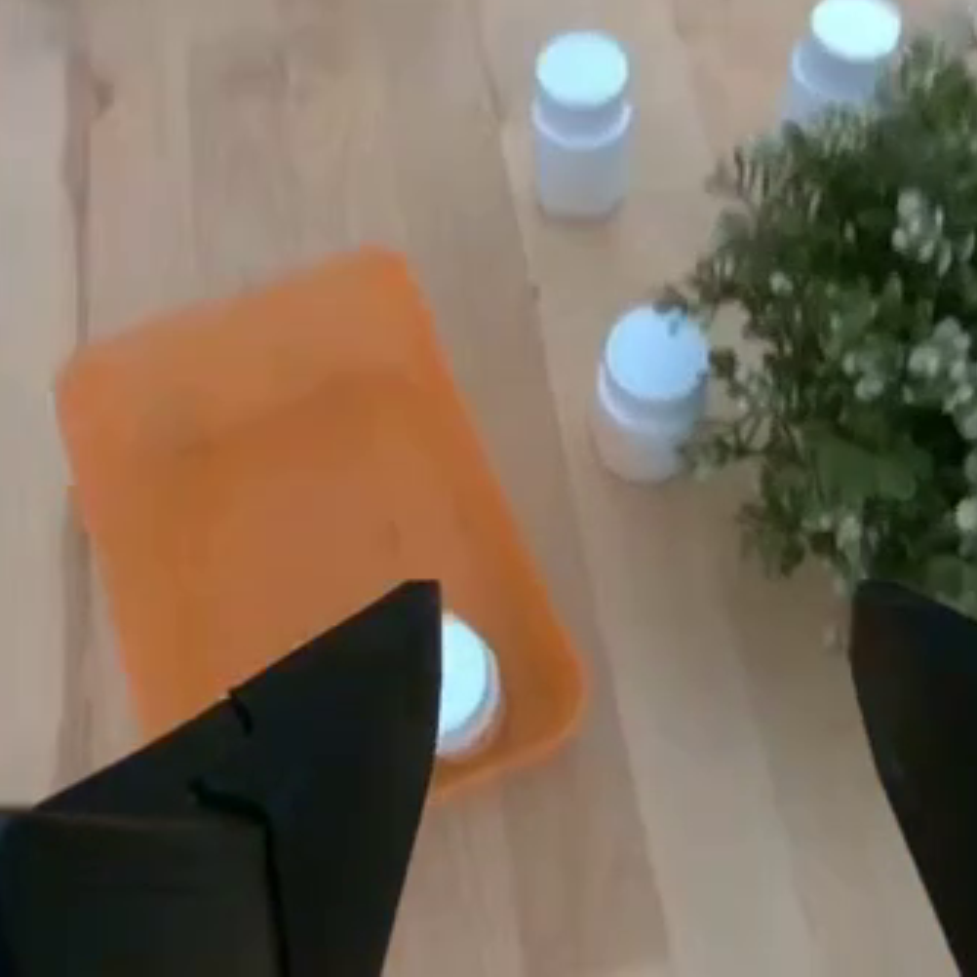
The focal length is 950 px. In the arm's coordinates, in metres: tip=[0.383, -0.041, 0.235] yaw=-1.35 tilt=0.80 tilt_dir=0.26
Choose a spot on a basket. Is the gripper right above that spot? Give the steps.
Basket: at (314, 495)
Spot straight below the gripper: (605, 804)
Gap right in the picture ≈ -0.111 m
Gap up in the picture ≈ 0.112 m
Picture right, in the arm's axes = (cos(yaw), sin(yaw)) = (cos(-1.35), sin(-1.35)) = (0.219, -0.976)
Picture up, in the arm's axes = (-sin(yaw), cos(yaw)) = (0.976, 0.219)
Move = gap right * picture right + gap up * picture up = -0.111 * (0.219, -0.976) + 0.112 * (0.976, 0.219) = (0.085, 0.133) m
New position = tip + move = (0.383, -0.041) + (0.085, 0.133) = (0.468, 0.092) m
Distance to move = sqrt(0.085^2 + 0.133^2) = 0.158 m
Lined up (within 0.02 m)? 0.158 >= 0.02, so no
